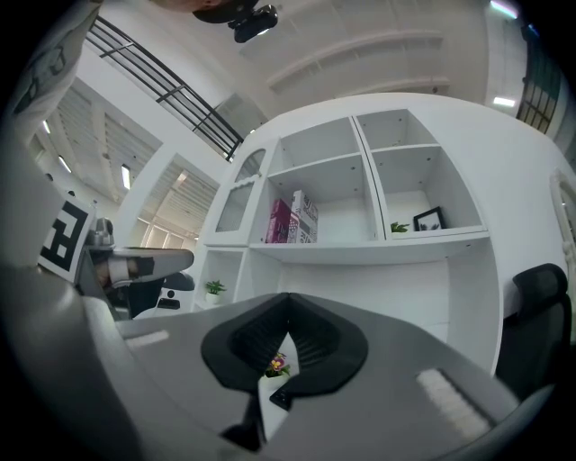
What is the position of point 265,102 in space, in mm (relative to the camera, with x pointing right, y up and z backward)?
(-617, 3178, -2680)

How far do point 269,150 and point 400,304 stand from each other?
885mm

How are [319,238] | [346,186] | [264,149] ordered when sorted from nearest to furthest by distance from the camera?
[346,186] < [319,238] < [264,149]

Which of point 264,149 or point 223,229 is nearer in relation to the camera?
point 223,229

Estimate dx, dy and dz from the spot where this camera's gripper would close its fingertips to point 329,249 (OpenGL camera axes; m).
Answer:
(0.112, -0.005, -0.236)

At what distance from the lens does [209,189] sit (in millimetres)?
2225

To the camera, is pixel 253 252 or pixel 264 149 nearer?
pixel 253 252

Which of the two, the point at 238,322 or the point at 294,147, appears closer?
the point at 238,322

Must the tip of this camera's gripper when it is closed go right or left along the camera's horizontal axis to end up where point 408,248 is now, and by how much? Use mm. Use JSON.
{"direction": "right", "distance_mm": 290}

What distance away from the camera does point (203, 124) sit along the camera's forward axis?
1.753m

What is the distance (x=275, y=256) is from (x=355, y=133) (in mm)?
583

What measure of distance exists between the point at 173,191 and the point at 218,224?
2667 mm

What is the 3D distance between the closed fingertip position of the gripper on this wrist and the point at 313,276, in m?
0.484

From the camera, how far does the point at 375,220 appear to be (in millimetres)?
300

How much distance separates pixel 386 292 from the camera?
0.401m

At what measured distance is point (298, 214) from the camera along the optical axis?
19.50 inches

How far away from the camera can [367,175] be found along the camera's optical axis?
0.350m

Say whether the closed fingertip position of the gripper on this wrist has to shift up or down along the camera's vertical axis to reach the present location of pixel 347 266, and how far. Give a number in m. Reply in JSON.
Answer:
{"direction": "down", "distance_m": 0.099}

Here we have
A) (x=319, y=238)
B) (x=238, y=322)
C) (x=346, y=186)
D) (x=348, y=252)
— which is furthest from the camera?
(x=319, y=238)

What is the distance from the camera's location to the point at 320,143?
2.216ft

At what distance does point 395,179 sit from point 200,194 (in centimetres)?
298.1

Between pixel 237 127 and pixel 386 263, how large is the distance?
148.78 inches

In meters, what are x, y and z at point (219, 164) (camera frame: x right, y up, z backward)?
(-1.061, 0.959, -1.810)

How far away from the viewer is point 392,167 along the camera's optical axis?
398 millimetres

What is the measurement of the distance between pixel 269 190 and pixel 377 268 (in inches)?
21.23

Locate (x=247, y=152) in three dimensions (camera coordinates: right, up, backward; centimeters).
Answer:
(-27.6, 48.9, -79.7)

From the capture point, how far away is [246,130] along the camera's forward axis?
9.480ft
